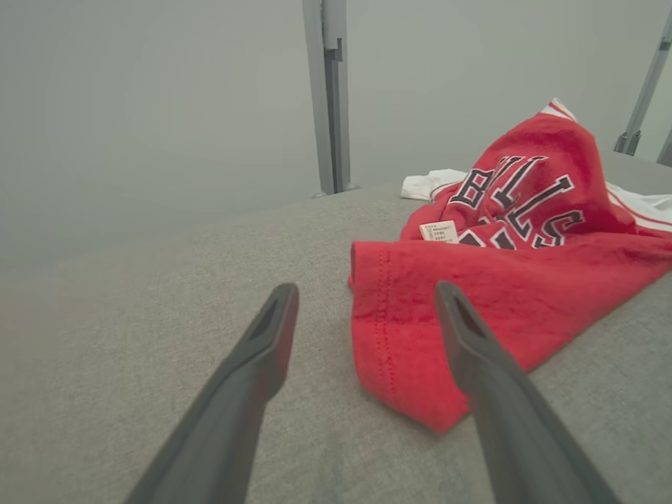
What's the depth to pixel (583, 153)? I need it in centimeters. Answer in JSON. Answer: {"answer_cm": 24.3}
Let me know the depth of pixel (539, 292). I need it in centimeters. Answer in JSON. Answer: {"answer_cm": 17.0}
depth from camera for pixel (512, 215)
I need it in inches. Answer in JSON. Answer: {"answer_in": 10.1}
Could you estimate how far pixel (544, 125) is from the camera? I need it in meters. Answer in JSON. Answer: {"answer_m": 0.272}
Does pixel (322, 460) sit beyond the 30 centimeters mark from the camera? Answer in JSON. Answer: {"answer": false}
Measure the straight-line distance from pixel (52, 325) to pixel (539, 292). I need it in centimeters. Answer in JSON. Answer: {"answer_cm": 29.4}
